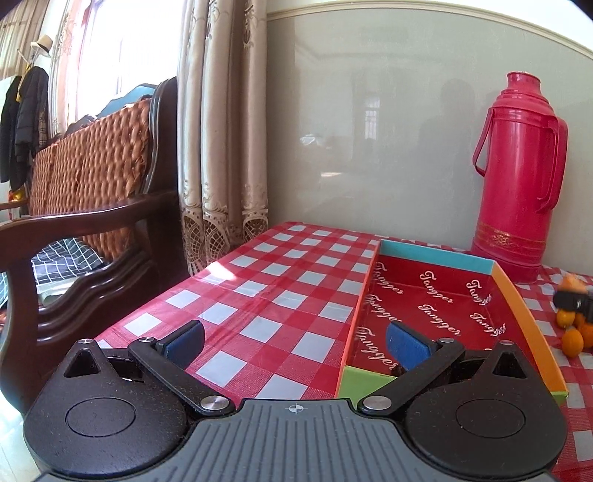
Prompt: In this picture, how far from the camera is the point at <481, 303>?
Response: About 30.7 cm.

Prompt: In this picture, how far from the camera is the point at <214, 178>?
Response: About 55.4 cm.

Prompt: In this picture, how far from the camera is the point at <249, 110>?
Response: About 54.3 cm.

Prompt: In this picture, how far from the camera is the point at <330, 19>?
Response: About 46.9 cm.

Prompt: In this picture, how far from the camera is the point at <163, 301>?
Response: About 30.5 cm.

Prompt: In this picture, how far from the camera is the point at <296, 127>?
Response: About 60.2 cm.

